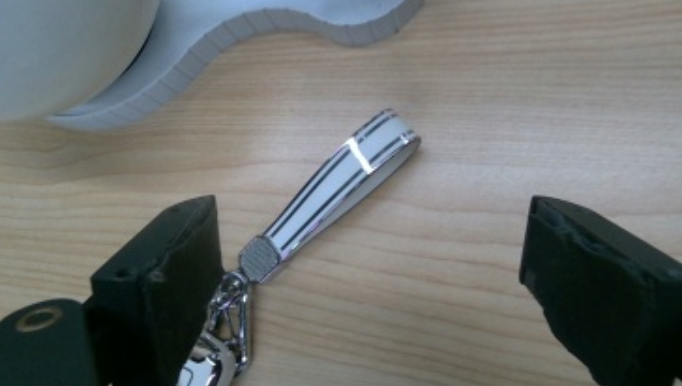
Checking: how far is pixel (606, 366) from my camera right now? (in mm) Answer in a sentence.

Along the camera's viewing axis, pixel (606, 366) is 70 mm out.

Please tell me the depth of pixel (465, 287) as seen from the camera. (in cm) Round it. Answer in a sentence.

The z-distance from the camera to pixel (465, 287) is 16 cm.

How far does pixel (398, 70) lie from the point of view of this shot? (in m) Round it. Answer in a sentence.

Pixel (398, 70) is at a depth of 0.18 m.

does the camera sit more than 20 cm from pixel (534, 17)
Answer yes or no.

No

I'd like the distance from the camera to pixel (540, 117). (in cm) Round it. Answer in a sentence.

The camera is separated from pixel (540, 117) by 16 cm.

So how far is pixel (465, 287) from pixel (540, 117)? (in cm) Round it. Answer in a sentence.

Taking depth into account, pixel (465, 287) and pixel (540, 117) are 7 cm apart.

